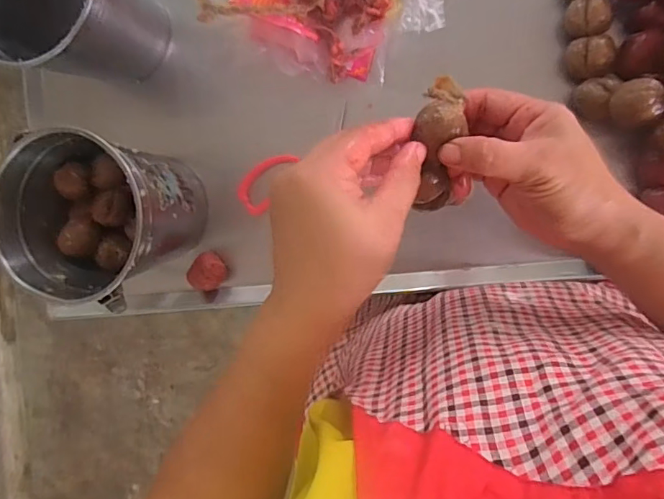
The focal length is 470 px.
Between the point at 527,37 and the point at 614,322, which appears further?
the point at 527,37

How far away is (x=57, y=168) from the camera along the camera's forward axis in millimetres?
404

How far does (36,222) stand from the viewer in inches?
15.99

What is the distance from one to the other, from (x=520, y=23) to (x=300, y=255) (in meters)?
0.325

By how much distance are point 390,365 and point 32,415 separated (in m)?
1.555

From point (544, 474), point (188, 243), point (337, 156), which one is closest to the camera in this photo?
point (544, 474)

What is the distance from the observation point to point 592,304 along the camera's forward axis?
0.353 metres

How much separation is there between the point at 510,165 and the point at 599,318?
134 mm

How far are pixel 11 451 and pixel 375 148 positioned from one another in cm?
175.6

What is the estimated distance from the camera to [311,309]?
9.72 inches

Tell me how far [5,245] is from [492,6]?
46.4 cm

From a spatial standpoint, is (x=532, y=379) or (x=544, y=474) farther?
(x=532, y=379)

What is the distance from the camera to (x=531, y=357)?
26.4cm

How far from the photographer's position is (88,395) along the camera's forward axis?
57.65 inches

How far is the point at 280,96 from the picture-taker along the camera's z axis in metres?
0.462

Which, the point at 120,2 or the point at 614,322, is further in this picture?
the point at 120,2

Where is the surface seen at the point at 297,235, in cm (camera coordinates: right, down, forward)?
(-1.8, -0.9, 24.5)

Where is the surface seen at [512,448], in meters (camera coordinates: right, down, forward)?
(0.079, 0.084, 0.218)

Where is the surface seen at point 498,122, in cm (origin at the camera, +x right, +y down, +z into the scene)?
(10.4, -8.0, 28.8)

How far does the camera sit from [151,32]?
1.435 feet

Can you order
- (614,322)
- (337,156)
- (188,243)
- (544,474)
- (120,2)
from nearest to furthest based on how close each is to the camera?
(544,474), (337,156), (614,322), (120,2), (188,243)

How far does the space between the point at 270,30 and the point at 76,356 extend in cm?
133.7

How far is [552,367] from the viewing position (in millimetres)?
252
